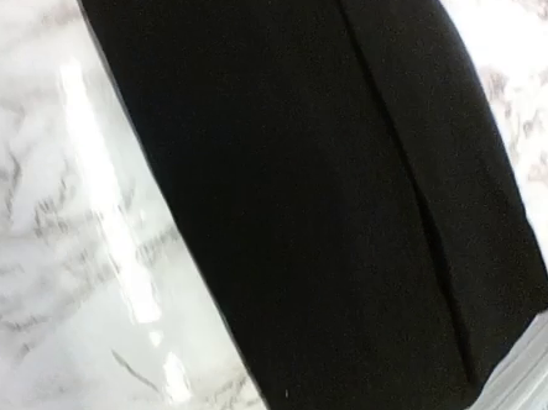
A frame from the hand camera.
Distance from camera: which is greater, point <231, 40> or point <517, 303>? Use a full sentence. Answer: Of point <231, 40> and point <517, 303>, the one sitting further away is point <517, 303>.
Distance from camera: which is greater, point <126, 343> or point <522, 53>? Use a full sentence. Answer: Of point <126, 343> and point <522, 53>, the one sitting further away is point <522, 53>.
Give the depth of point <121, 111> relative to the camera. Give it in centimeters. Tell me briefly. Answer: Point <121, 111> has a depth from the camera of 18.9 centimeters.
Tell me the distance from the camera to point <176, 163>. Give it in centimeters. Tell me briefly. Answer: The image puts point <176, 163> at a depth of 19.5 centimeters.
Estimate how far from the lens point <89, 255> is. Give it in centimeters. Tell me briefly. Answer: The distance from the camera to point <89, 255> is 17.3 centimeters.
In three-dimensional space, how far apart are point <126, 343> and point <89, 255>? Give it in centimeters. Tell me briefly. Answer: The estimated distance from point <89, 255> to point <126, 343> is 4.4 centimeters.
